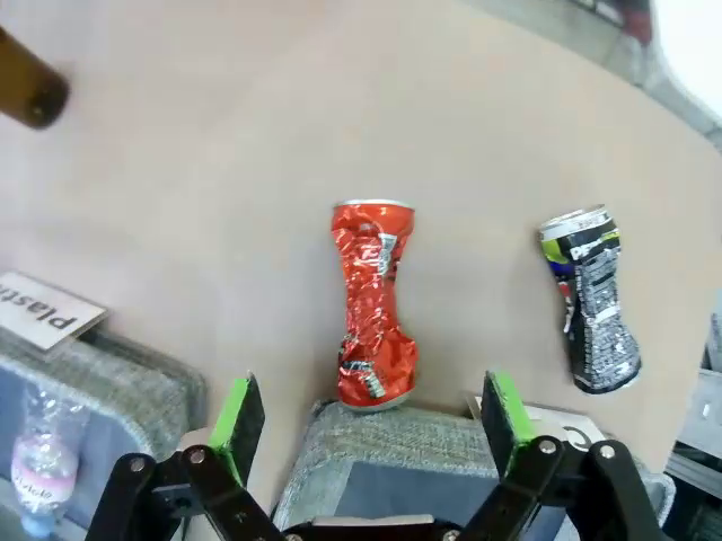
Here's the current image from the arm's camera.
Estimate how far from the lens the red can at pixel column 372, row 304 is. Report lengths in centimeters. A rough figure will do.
23
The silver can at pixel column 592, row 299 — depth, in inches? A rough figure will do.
10
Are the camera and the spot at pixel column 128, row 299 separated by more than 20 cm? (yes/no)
Yes
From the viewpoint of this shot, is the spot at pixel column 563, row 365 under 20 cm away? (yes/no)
No
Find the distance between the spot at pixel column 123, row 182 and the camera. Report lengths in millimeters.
269
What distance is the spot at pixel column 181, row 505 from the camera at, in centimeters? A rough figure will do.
9
